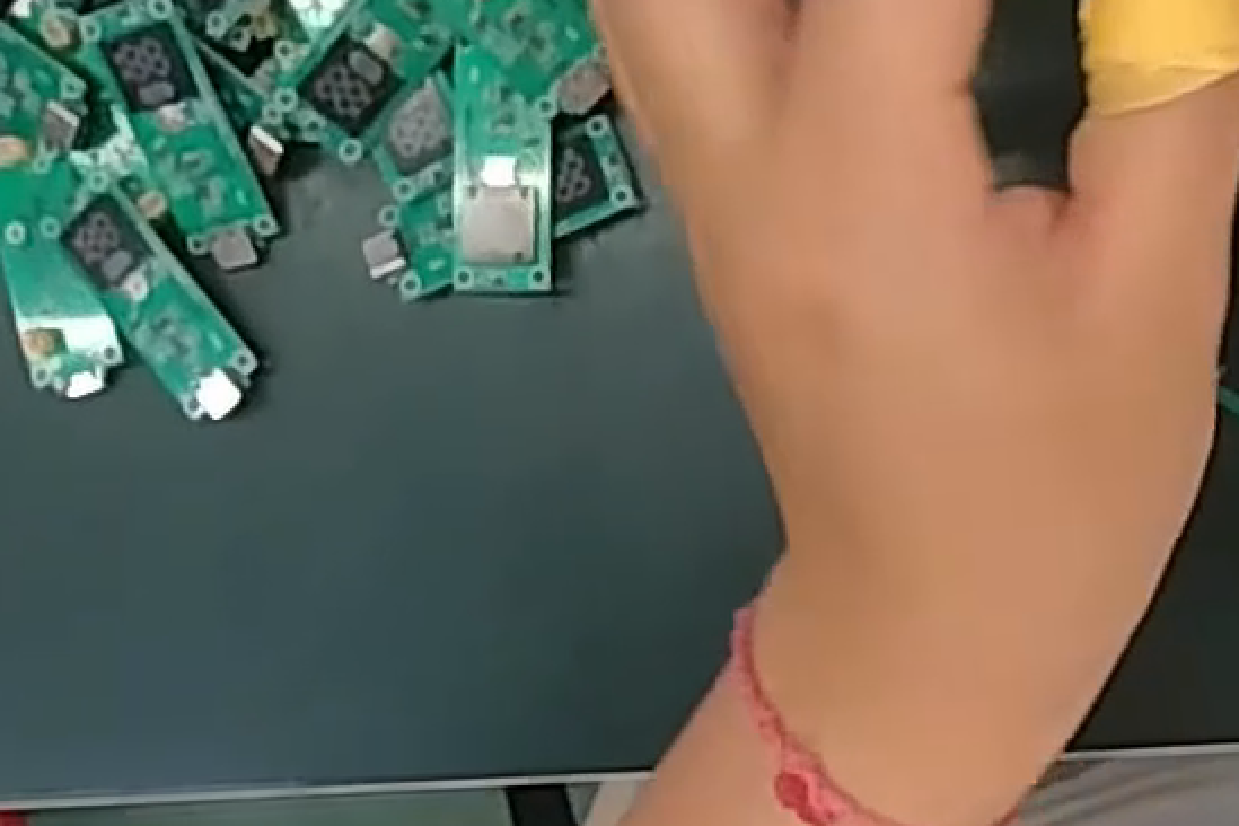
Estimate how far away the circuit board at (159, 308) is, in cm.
29.4
